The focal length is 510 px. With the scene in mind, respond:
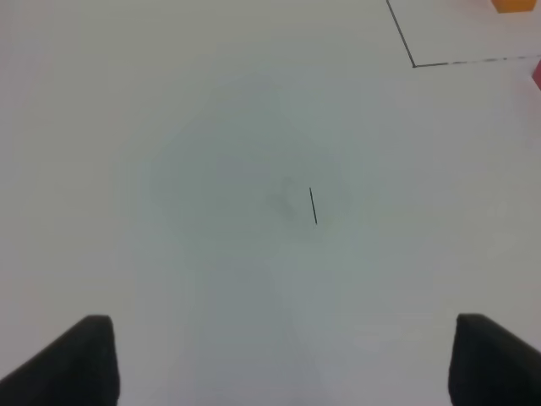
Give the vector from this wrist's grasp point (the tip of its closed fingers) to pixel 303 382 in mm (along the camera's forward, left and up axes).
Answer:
(216, -15, -86)

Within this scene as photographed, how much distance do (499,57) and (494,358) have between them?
0.50 metres

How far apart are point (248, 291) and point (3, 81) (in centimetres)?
34.6

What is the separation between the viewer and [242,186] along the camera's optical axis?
0.44 meters

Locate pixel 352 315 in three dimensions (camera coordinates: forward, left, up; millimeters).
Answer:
(367, -55, -78)

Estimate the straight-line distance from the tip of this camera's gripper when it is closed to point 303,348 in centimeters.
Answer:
23.9

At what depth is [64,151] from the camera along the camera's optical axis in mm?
464

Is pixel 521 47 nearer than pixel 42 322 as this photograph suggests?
No

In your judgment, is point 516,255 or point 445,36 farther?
point 445,36

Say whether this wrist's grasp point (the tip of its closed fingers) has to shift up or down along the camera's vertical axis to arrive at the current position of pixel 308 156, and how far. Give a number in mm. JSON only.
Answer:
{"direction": "up", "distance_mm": 75}

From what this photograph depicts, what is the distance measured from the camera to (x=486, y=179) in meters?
0.43

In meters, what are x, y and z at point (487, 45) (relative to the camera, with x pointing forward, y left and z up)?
(0.536, -0.220, 0.167)

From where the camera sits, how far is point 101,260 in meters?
0.40

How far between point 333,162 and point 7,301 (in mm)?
279

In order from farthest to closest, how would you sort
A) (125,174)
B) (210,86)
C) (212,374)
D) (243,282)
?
(210,86) → (125,174) → (243,282) → (212,374)

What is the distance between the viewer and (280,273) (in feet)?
1.27

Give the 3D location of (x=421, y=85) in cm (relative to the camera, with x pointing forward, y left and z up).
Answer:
(50.5, -14.3, 11.8)

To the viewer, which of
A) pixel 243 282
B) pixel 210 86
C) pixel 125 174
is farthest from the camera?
pixel 210 86

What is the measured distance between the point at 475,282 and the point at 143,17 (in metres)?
0.45

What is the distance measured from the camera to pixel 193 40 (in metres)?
0.55

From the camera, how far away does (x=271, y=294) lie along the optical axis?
377 millimetres

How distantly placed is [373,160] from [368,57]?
13.8cm

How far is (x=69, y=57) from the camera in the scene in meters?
0.54

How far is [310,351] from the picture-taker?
0.35 metres

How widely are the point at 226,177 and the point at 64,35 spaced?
27.4 centimetres

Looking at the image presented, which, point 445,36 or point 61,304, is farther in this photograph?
point 445,36

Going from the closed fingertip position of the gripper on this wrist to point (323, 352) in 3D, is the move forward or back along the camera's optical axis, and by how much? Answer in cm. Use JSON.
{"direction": "forward", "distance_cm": 22.8}
